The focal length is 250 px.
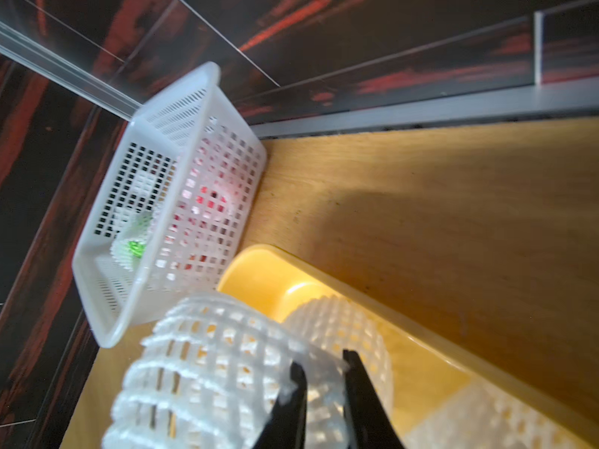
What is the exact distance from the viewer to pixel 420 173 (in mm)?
185

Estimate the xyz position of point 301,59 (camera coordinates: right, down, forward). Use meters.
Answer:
(0.003, -0.141, 0.228)

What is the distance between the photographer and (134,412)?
9.6 centimetres

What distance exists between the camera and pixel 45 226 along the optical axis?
55.1 cm

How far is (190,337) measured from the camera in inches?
3.82

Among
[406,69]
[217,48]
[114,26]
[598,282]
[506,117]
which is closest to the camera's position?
[598,282]

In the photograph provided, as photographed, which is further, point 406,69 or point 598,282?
point 406,69

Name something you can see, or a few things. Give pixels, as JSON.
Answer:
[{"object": "empty foam net", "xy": [219, 373]}]

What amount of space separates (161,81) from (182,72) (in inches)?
3.11

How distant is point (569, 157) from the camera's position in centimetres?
12.8

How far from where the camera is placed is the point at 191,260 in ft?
0.85

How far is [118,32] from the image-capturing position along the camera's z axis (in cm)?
30.6

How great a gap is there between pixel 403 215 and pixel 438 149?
5.3cm

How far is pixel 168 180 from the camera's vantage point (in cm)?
51.6

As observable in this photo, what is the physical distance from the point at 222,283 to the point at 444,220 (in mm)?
170

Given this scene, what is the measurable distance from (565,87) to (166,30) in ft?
1.13

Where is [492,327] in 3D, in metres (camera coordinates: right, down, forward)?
(0.107, 0.053, 0.130)

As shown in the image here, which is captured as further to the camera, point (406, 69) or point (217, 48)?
point (217, 48)
